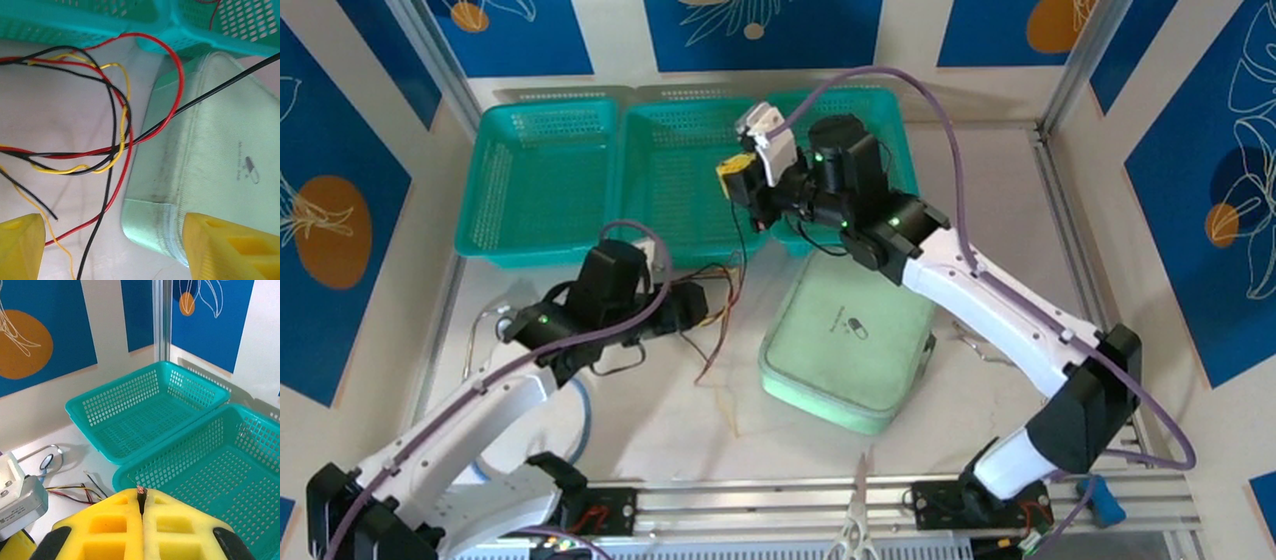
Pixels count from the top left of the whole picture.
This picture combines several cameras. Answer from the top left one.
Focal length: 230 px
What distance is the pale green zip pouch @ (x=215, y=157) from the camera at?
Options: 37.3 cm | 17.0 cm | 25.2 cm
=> 25.2 cm
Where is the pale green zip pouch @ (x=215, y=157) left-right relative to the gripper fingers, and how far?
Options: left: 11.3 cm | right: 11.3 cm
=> right: 11.3 cm
